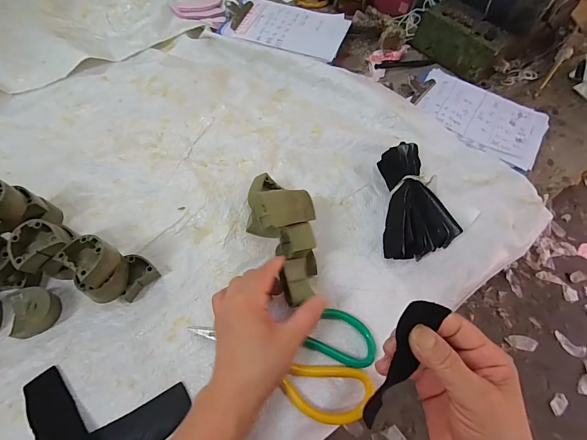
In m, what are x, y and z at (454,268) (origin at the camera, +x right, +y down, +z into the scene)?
(0.197, 0.059, 0.400)

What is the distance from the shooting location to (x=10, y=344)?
324 mm

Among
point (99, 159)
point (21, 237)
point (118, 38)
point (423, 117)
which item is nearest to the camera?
point (21, 237)

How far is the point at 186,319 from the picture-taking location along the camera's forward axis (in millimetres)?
349

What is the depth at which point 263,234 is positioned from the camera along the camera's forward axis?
1.339ft

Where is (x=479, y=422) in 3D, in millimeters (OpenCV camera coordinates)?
(116, 126, 205)

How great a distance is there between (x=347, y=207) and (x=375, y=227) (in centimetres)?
4.5

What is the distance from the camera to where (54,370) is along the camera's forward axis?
315mm

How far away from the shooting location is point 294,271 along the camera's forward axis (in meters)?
0.330

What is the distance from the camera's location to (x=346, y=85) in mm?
510

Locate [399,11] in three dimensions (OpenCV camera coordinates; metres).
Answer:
(0.220, -0.437, 0.664)

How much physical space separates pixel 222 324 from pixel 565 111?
0.655 metres

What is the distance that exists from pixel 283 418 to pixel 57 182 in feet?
1.317

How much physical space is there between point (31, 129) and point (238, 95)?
307mm

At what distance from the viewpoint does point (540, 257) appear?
119.9 cm

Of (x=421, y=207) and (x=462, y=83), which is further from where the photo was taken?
(x=462, y=83)

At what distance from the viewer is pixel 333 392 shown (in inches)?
12.81

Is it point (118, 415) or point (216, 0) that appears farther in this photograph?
point (216, 0)

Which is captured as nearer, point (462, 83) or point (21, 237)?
point (21, 237)

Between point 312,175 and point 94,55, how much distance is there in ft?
1.365

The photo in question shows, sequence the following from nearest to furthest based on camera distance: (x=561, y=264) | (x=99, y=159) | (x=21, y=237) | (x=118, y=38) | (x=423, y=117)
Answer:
(x=21, y=237) → (x=99, y=159) → (x=423, y=117) → (x=118, y=38) → (x=561, y=264)

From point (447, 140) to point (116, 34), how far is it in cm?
61.0

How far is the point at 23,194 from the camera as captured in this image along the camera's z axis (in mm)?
340
